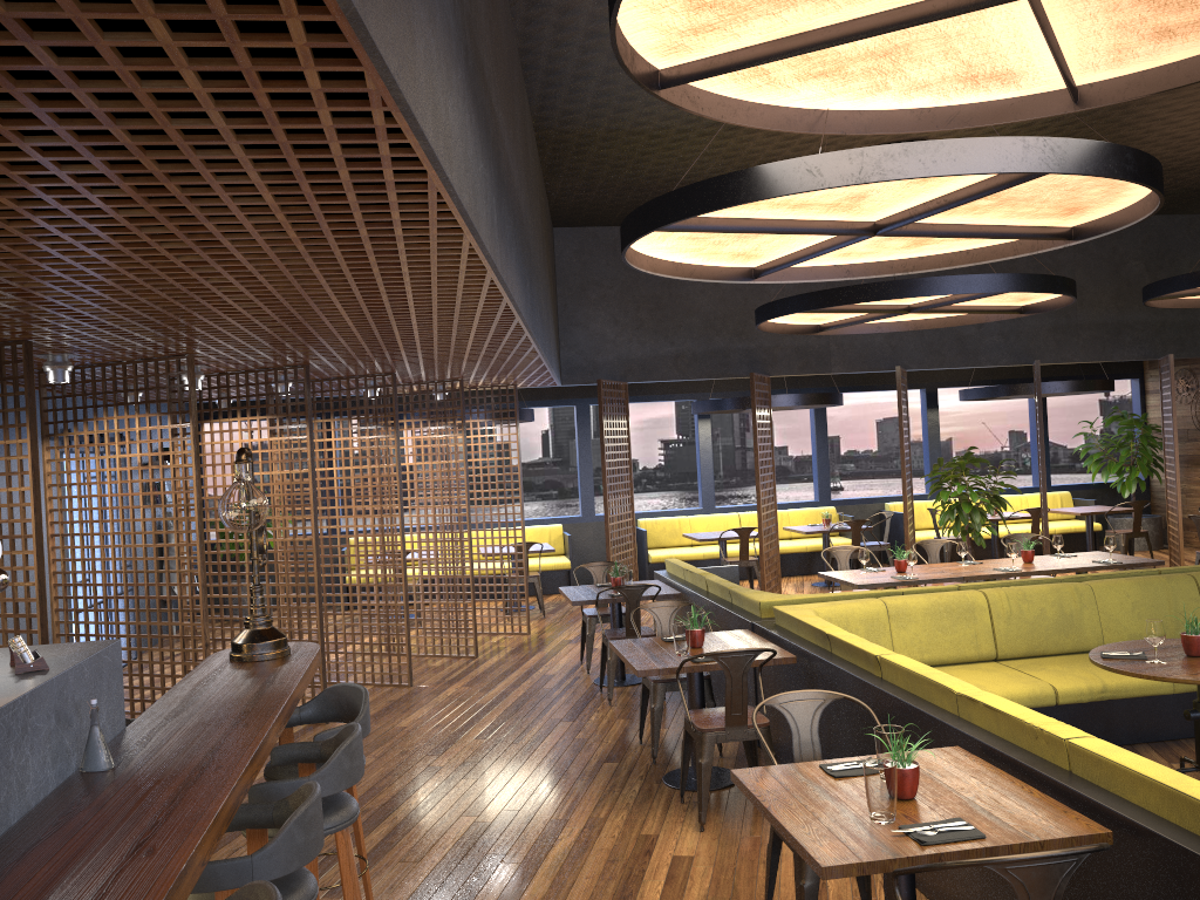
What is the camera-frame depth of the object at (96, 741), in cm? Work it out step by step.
Opposite edges: (95, 698), (84, 772)
True span across the line of sight ≈ 21.9 cm
Span in the image = sqrt((95 - 84)^2 + (772 - 698)^2) = 75 px
Focal length ≈ 1040 px
Depth = focal length * true span / span in the image = 1040 * 21.9 / 75 = 303.7 cm
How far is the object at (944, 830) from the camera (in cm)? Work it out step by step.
Opposite edges: (893, 831), (984, 838)
True span across the line of sight ≈ 27.1 cm
Span in the image = sqrt((984 - 893)^2 + (838 - 831)^2) = 91 px
Depth = focal length * true span / span in the image = 1040 * 27.1 / 91 = 309.7 cm
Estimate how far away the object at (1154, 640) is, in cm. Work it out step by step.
Opposite edges: (1154, 620), (1154, 664)
True span across the line of sight ≈ 21.6 cm
Span in the image = 664 - 620 = 44 px
Depth = focal length * true span / span in the image = 1040 * 21.6 / 44 = 510.5 cm
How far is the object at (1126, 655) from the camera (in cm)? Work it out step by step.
Opposite edges: (1100, 655), (1145, 655)
True span across the line of sight ≈ 22.8 cm
Span in the image = 1145 - 1100 = 45 px
Depth = focal length * true span / span in the image = 1040 * 22.8 / 45 = 526.9 cm
